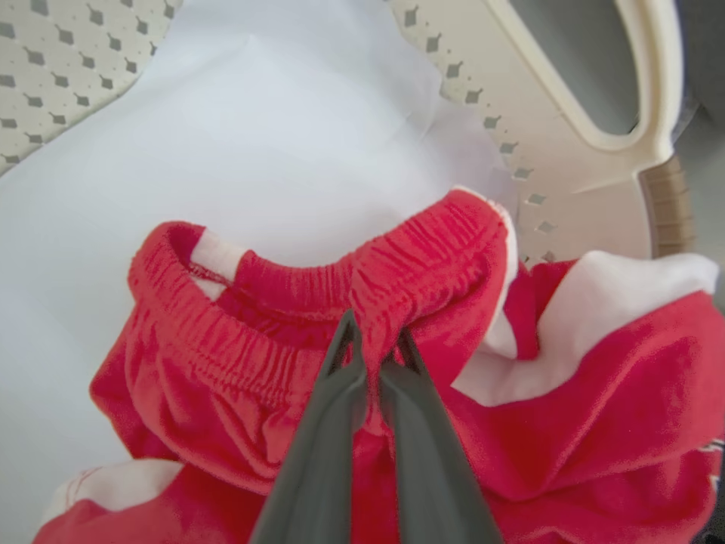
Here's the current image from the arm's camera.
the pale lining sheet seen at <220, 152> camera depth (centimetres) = 16.2
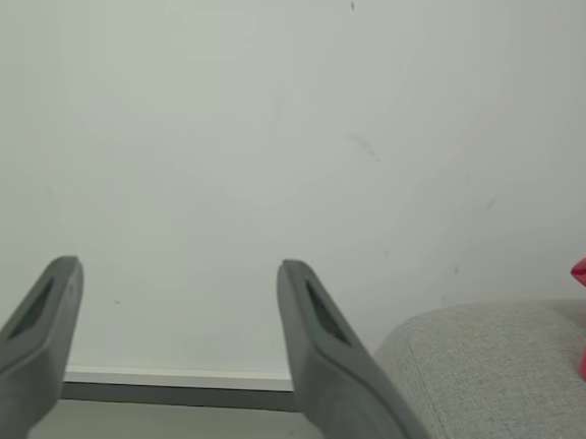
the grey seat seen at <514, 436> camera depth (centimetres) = 33.8
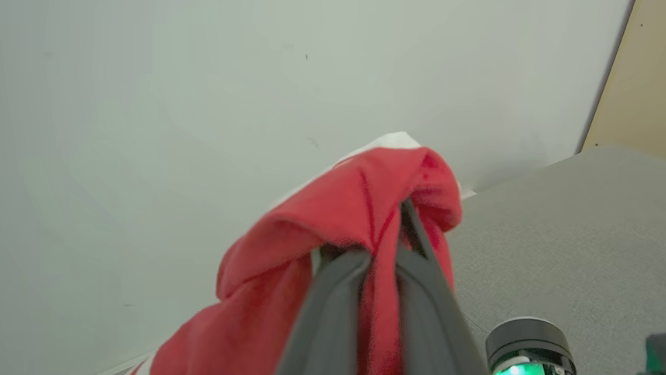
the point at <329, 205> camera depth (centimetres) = 8.9
